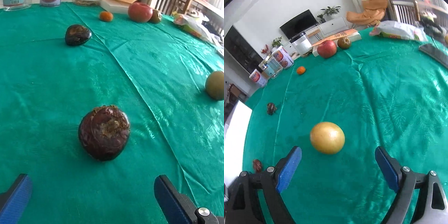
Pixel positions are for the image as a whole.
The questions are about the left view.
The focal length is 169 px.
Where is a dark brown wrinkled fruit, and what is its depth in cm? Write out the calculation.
Pixel: (104, 133)
Endpoints: (86, 151), (124, 113)
Size in the image = √((124 − 86)² + (151 − 113)²) = 54 px
Physical size ≈ 4.3 cm
Depth = focal length × physical size / size in the image = 169 × 4.3 / 54 = 13.5 cm
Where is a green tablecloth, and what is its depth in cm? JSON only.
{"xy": [11, 101], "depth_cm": 15.9}
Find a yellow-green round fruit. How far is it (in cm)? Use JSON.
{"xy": [218, 85], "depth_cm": 20.4}
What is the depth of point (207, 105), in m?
0.21
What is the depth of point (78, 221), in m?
0.11
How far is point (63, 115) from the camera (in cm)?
15.9
